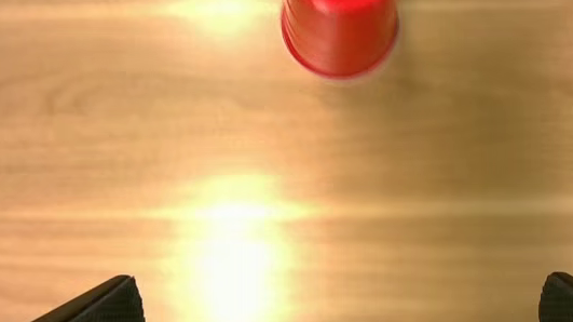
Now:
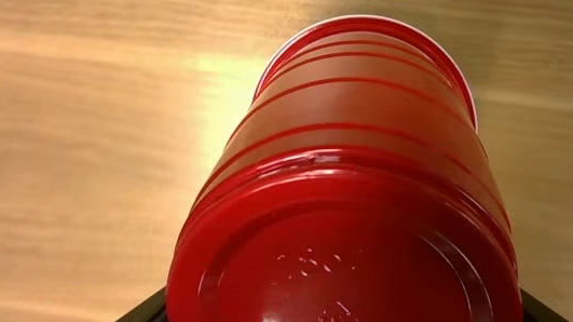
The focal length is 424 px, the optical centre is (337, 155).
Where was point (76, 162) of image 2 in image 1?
[148, 86]
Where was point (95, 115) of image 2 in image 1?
[164, 50]
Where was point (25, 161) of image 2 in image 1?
[110, 91]
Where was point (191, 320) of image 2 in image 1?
moved
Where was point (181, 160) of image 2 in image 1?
[223, 74]
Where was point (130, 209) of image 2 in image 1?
[186, 117]
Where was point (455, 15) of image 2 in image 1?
out of view
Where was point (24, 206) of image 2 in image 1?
[106, 127]
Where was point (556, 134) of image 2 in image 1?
[465, 24]
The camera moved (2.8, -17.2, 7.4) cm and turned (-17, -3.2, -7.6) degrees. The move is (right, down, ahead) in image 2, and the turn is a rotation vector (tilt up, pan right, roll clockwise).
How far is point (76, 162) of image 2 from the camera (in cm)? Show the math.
Same point in image 1: (148, 86)
Lens distortion: small
Without the rotation = (148, 86) rotated by (17, 3.2, 7.6) degrees = (178, -76)
Disparity in y = -76 - 162 = -238 px
Pixels from centre = -76 - 155 = -231 px
Depth = (focal length * move down - pixels from centre * move ahead) / disparity = (424 * (-17.2) - (-231) * 7.4) / (-238) = (-7292.8 - (-1709.4)) / (-238) = -5583.4 / (-238) = 23.5 cm
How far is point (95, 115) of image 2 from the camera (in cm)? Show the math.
Same point in image 1: (164, 50)
Lens distortion: small
Without the rotation = (164, 50) rotated by (17, 3.2, 7.6) degrees = (195, -119)
Disparity in y = -119 - 115 = -234 px
Pixels from centre = -119 - 155 = -274 px
Depth = (focal length * move down - pixels from centre * move ahead) / disparity = (424 * (-17.2) - (-274) * 7.4) / (-234) = (-7292.8 - (-2027.6)) / (-234) = -5265.2 / (-234) = 22.5 cm
